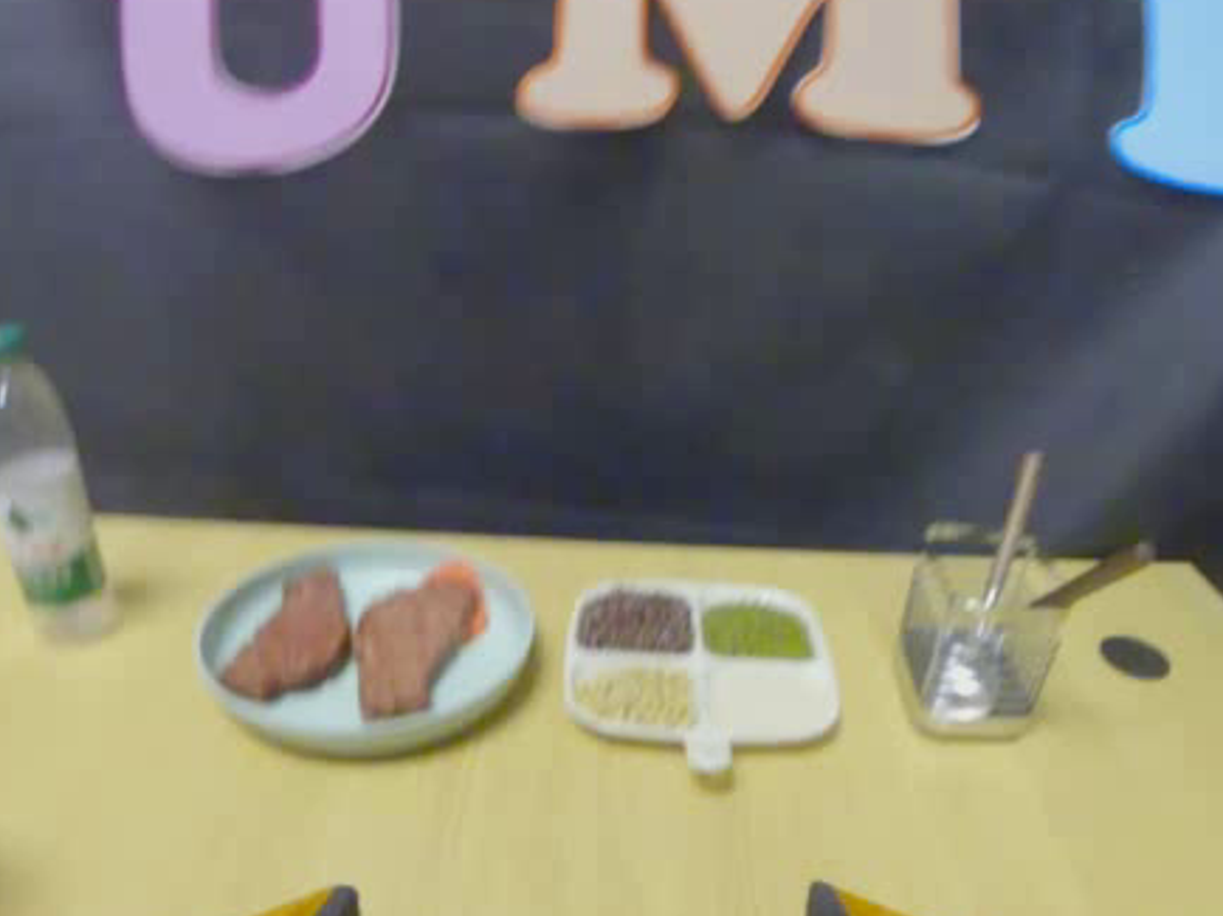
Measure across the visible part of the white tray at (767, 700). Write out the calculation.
True size ≈ 16.1 cm
Opposite edges: (565, 669), (832, 669)
Size in pixels = 832 − 565 = 267 px
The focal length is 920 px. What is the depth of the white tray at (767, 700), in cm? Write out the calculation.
Depth = focal length × true size ÷ size in pixels = 920 × 16.1 ÷ 267 = 55.5 cm
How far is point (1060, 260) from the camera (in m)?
0.653
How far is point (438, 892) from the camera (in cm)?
38.6
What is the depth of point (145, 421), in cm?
75.4
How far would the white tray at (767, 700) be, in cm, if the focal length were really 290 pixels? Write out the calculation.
Depth = focal length × true size ÷ size in pixels = 290 × 16.1 ÷ 267 = 17.5 cm
